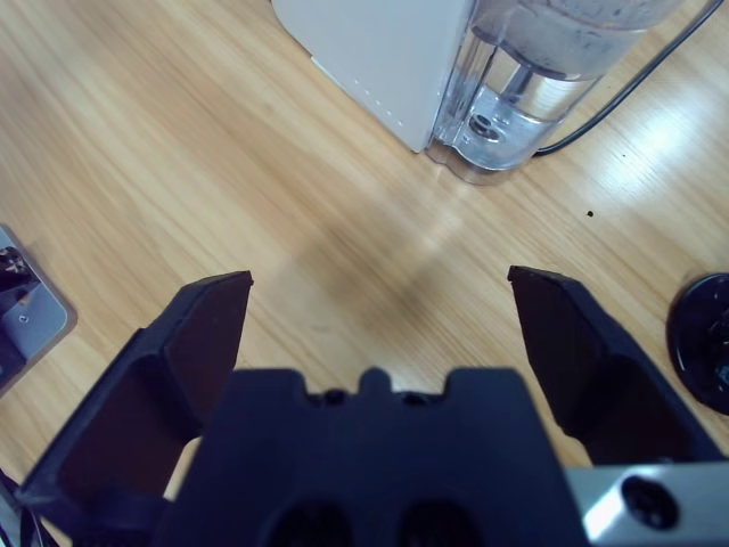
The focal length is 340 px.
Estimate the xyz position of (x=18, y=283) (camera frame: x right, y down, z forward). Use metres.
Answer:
(-0.245, -0.004, 0.226)

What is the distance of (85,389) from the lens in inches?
9.15

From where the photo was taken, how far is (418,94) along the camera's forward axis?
8.47 inches

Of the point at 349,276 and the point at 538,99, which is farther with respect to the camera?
the point at 349,276

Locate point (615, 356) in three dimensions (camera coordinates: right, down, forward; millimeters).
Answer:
(51, 14, 72)

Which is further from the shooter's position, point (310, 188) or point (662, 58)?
point (662, 58)

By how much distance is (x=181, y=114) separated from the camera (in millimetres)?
271

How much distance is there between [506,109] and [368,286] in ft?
0.467

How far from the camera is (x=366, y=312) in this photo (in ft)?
0.822

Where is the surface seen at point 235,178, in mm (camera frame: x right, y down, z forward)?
(-108, -86, 263)

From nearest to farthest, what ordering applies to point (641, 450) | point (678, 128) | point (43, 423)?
1. point (641, 450)
2. point (43, 423)
3. point (678, 128)

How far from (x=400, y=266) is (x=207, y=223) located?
0.490 feet

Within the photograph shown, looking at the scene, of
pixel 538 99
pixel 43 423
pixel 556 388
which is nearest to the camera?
pixel 556 388

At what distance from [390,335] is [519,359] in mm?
98

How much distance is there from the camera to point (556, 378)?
9.1cm

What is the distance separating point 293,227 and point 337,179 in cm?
5.2

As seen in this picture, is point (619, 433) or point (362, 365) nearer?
point (619, 433)

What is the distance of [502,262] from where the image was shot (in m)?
0.262

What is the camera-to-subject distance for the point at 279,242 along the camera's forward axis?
0.840 feet

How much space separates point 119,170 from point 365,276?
20.8 cm

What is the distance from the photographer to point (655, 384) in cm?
6.5

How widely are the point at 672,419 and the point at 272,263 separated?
236 millimetres

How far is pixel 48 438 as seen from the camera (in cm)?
22.6
